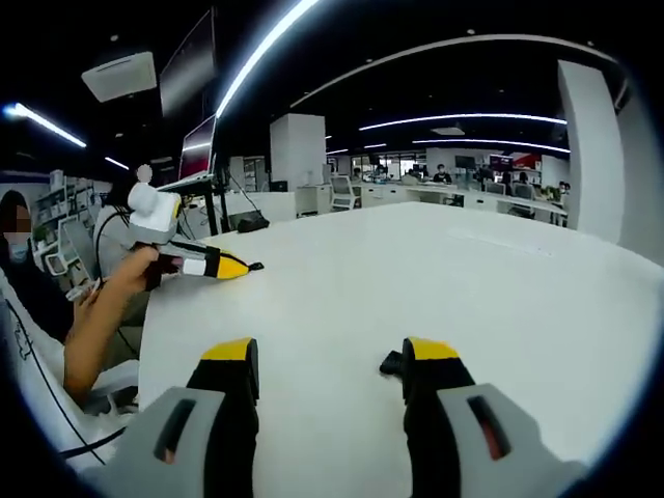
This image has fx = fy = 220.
<question>From where this photo was taken, how far away is the table at (x=498, y=291) in inches?</question>
<answer>9.5 inches</answer>
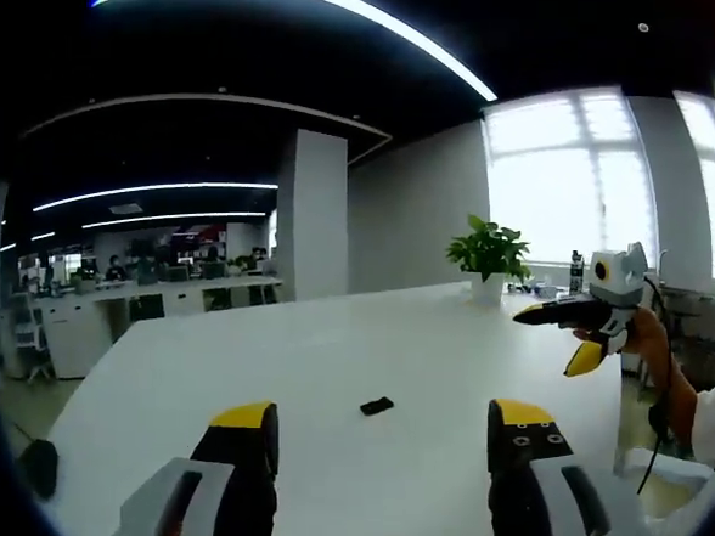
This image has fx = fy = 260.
<question>From where this photo was taken, how far away is the small black buckle at (x=376, y=406) in inches?</question>
<answer>11.6 inches</answer>
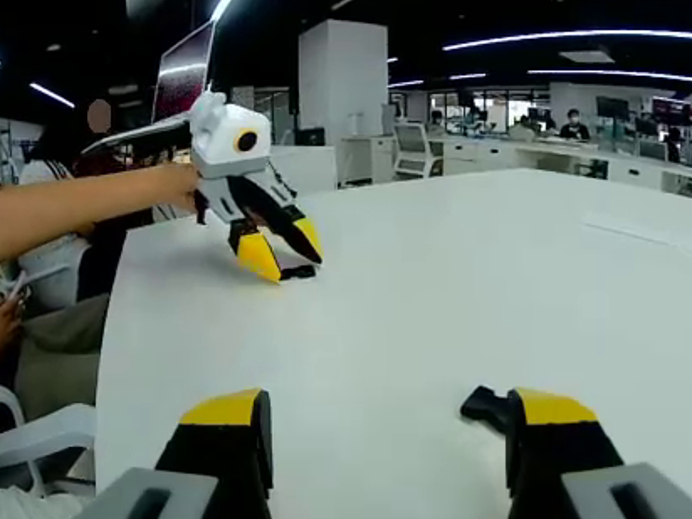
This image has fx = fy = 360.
<question>From where this photo was taken, how far away is the table at (x=660, y=296) in inches?</question>
<answer>9.9 inches</answer>
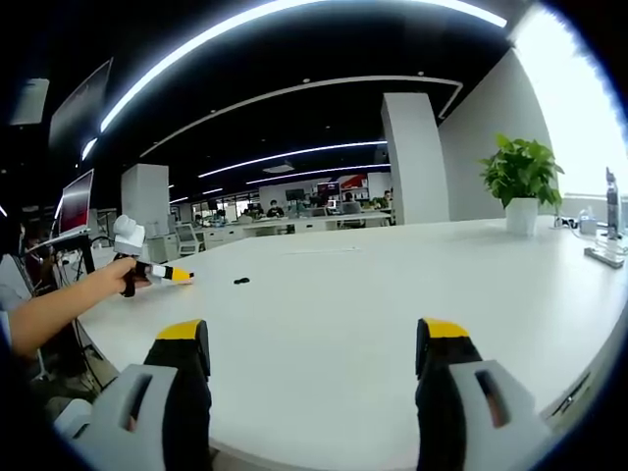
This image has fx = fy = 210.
<question>From where this photo was taken, how far away is the spot at pixel (x=347, y=180) in inches?</question>
<answer>196.3 inches</answer>
